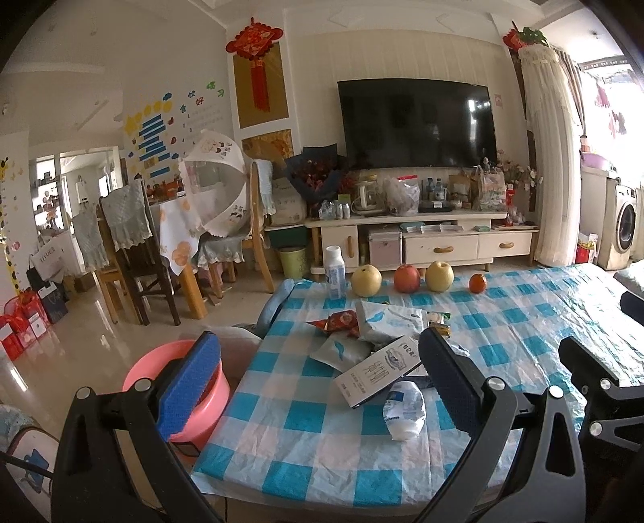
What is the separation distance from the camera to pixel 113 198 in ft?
3.392

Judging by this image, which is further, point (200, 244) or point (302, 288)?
point (200, 244)

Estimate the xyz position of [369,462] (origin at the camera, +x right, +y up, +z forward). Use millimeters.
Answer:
(64, -250, 228)

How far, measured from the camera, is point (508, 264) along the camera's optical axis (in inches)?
59.55

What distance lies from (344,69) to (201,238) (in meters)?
1.639

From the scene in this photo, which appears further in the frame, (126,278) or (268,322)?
(126,278)

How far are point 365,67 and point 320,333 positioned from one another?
188.5 centimetres

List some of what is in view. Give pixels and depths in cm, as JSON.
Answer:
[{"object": "small orange", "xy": [477, 282], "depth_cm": 54.9}, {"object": "white bottle", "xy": [335, 271], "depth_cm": 61.2}, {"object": "apple", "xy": [406, 278], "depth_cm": 60.2}, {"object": "pink bucket", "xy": [213, 405], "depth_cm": 30.2}, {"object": "white carton", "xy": [380, 372], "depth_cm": 32.2}, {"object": "TV cabinet", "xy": [422, 237], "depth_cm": 152.0}]

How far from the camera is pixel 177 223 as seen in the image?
1.247m

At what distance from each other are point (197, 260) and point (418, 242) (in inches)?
58.51

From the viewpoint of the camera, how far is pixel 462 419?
6.2cm

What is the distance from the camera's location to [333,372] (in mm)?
397

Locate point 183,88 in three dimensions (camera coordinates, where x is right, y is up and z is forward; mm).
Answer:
(-1265, 1637, 1628)

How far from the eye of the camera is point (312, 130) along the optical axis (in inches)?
65.27

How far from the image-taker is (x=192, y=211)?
4.080ft

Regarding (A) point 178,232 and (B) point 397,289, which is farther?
(A) point 178,232

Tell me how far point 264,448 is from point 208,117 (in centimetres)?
228.8

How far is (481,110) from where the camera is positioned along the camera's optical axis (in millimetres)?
1320
